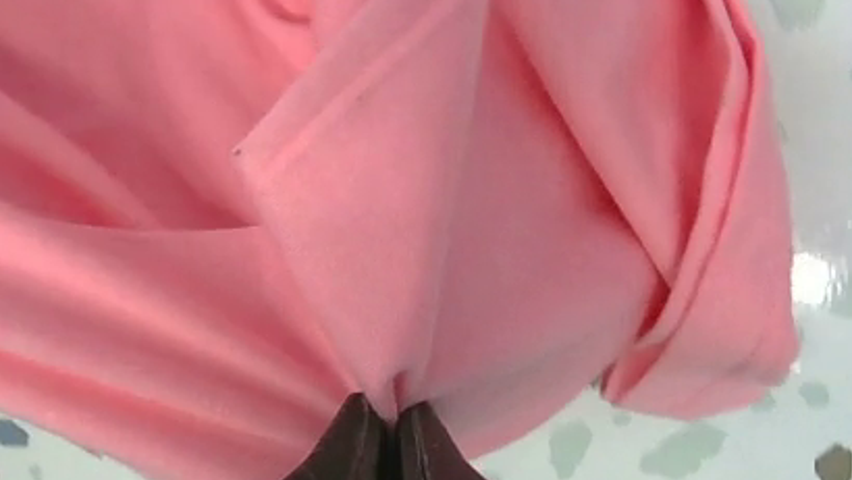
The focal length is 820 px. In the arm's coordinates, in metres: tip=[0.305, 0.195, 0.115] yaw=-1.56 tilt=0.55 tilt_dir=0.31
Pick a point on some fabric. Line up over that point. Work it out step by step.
Fabric: at (171, 127)
Spot straight below the gripper: (458, 254)
Offset right in the picture ~ -0.080 m
Offset up in the picture ~ 0.039 m
Picture right, in the arm's axes = (cos(yaw), sin(yaw)) = (cos(-1.56), sin(-1.56)) = (0.011, -1.000)
Picture up, in the arm's axes = (-sin(yaw), cos(yaw)) = (1.000, 0.011)
Move = offset right * picture right + offset up * picture up = -0.080 * (0.011, -1.000) + 0.039 * (1.000, 0.011) = (0.038, 0.080) m
New position = tip + move = (0.305, 0.195) + (0.038, 0.080) = (0.343, 0.275) m
Distance to move = sqrt(0.038**2 + 0.080**2) = 0.089 m
Lined up to begin with (within 0.02 m)? 0.089 >= 0.02, so no
